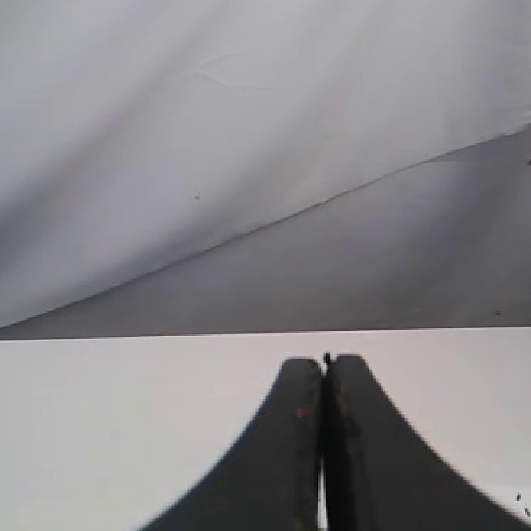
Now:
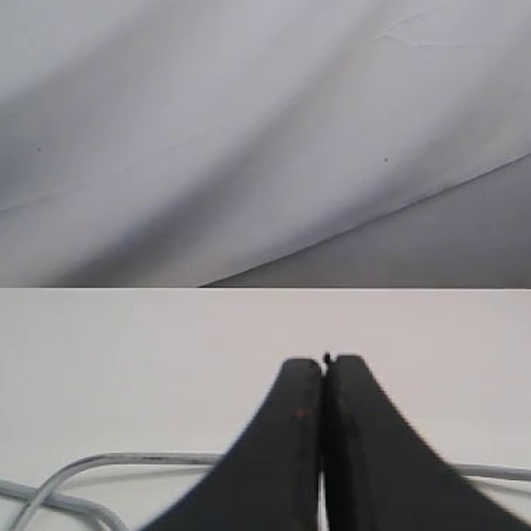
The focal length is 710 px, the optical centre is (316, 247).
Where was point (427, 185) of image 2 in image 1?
[239, 224]
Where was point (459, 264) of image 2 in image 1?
[272, 302]
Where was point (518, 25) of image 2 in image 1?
[325, 72]
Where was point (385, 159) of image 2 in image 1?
[196, 197]
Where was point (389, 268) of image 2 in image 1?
[202, 307]
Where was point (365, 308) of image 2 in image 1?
[171, 355]
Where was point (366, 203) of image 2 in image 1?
[177, 241]
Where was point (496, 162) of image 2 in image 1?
[307, 203]
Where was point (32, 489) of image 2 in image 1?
out of view
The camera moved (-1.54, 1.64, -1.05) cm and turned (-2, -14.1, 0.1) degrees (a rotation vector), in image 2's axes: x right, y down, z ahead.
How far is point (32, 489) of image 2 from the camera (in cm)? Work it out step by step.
In image 1: out of view, so can't triangulate
Depth by eye ≈ 42.8 cm
